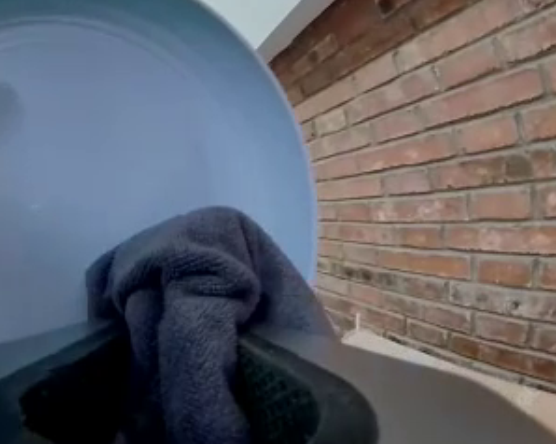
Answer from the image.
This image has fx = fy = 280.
(1) Is point (19, 84) or point (226, 8) the nearer one?
Solution: point (19, 84)
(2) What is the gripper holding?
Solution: The gripper is holding a dark, folded cloth.
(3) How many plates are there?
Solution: One plate.
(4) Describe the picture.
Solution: A gripper holds a dark cloth against a round, light blue plate, with a red brick wall to the right.
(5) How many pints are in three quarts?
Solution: There are six pints in three quarts.
